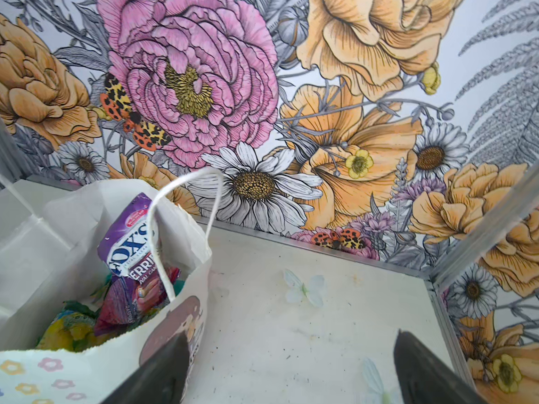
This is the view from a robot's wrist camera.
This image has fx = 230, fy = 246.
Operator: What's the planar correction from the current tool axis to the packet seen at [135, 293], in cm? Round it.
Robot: left by 19; down by 13
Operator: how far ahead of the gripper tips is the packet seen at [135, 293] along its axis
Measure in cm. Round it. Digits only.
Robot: 16
